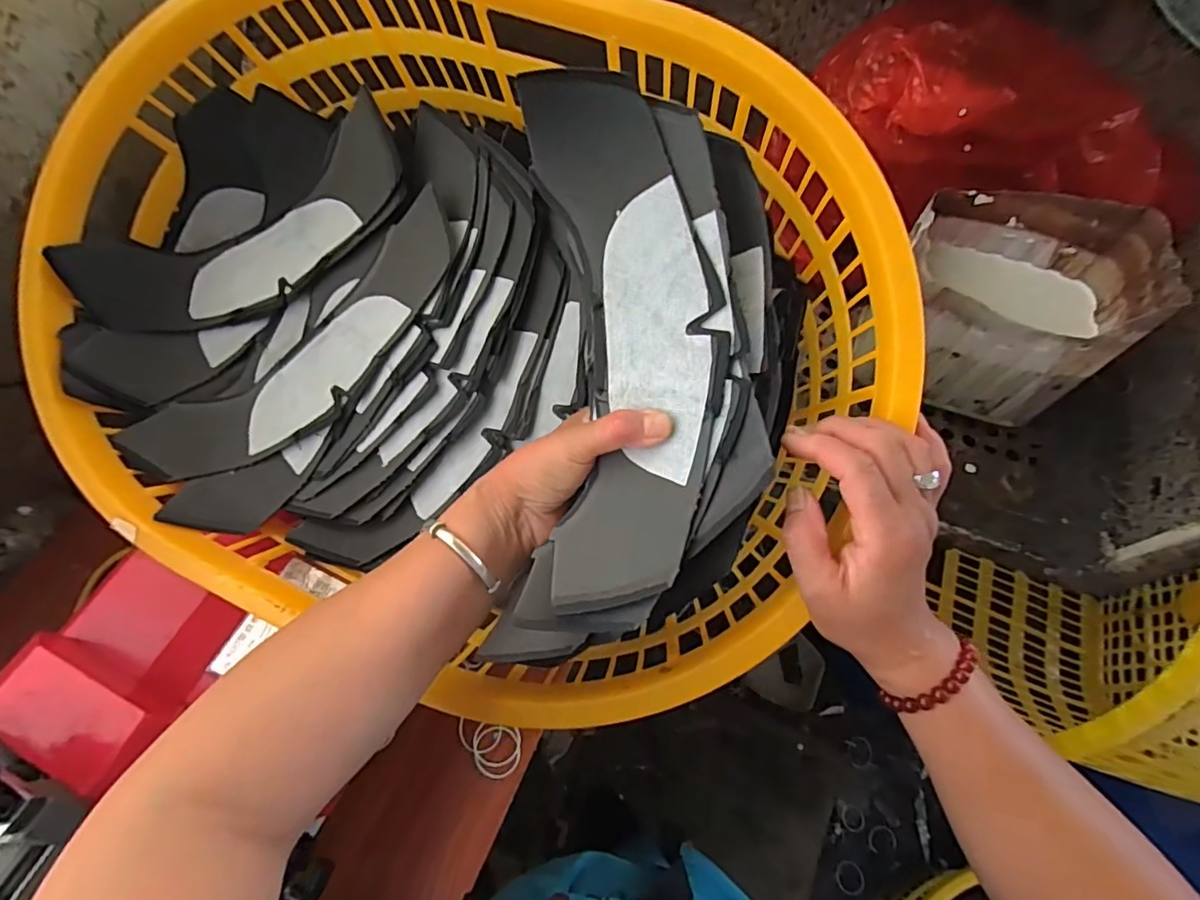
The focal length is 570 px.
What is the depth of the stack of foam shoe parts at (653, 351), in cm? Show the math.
Endpoints: (599, 70), (556, 664)
Actual size ≈ 34.4 cm
Size in pixels = √((599 - 556)² + (664 - 70)²) = 596 px
Distance from the camera = focal length · actual size / size in pixels = 570 · 34.4 / 596 = 32.9 cm
